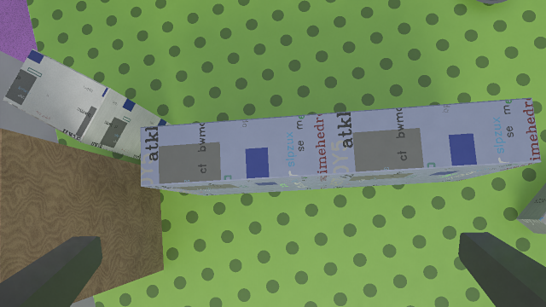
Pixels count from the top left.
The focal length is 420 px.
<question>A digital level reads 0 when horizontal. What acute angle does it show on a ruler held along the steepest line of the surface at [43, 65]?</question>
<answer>About 0 deg.</answer>
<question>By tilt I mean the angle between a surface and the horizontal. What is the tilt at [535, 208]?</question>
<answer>About 90 deg.</answer>
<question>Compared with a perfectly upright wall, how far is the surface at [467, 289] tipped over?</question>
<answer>About 90 deg.</answer>
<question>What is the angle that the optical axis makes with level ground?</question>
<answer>About 80 deg.</answer>
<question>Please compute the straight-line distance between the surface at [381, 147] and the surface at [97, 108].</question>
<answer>About 7 inches.</answer>
